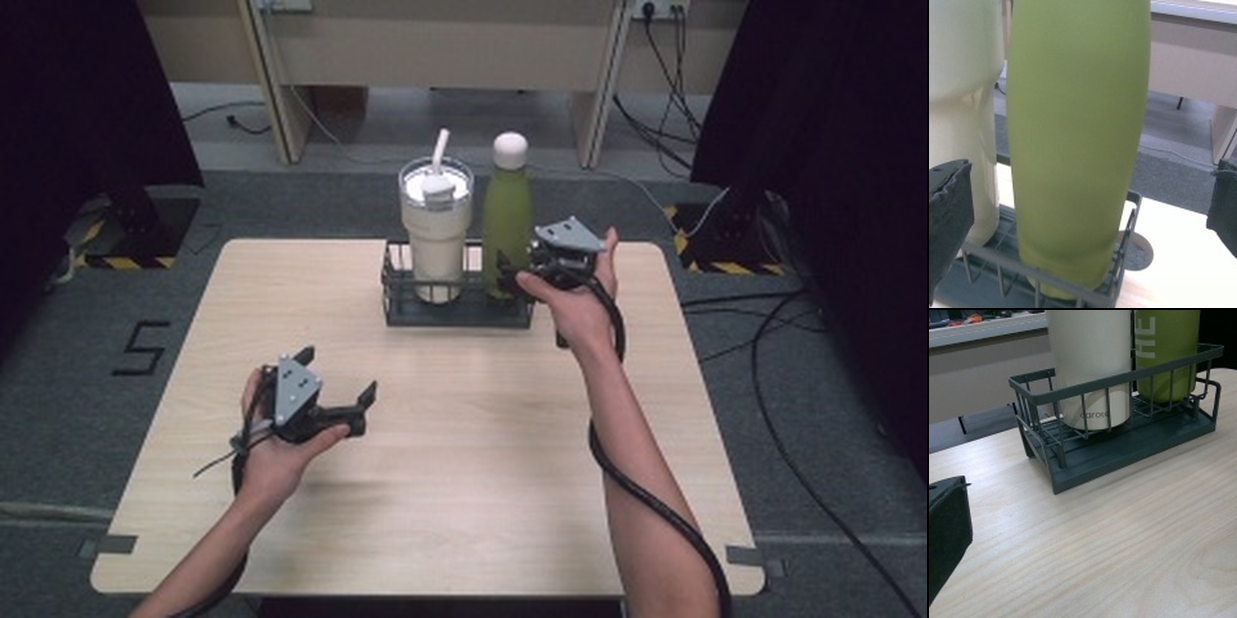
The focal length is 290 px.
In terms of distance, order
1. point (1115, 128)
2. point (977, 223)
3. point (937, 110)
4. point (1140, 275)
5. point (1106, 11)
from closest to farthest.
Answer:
point (1106, 11) → point (1115, 128) → point (937, 110) → point (977, 223) → point (1140, 275)

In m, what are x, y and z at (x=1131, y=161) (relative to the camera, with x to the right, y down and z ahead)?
(0.024, 0.004, 0.145)

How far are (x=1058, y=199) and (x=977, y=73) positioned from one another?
7.7 cm

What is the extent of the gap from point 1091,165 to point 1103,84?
38 mm

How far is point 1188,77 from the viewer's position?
1.367 m

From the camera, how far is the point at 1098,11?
9.9cm

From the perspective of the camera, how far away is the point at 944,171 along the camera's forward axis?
0.082 meters

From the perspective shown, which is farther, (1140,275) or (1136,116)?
(1140,275)

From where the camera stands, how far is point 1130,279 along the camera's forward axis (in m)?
0.277

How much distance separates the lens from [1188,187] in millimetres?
1377

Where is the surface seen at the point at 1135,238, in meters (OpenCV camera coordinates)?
(0.057, 0.092, 0.320)

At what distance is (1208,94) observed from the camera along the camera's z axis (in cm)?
138.8

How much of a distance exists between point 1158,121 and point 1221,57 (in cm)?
65.1

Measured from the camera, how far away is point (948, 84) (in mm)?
137

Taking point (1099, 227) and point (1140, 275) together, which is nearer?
point (1099, 227)

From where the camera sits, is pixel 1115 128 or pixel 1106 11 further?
pixel 1115 128

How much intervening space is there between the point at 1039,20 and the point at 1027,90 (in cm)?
2.8

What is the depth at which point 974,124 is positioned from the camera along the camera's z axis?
16.7 cm

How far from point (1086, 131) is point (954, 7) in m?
0.080

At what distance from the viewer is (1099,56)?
10.6cm

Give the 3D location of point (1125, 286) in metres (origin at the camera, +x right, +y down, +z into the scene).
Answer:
(0.039, 0.123, 0.272)

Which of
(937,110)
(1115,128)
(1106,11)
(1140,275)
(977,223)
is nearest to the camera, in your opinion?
(1106,11)

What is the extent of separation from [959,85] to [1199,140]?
177.7 cm
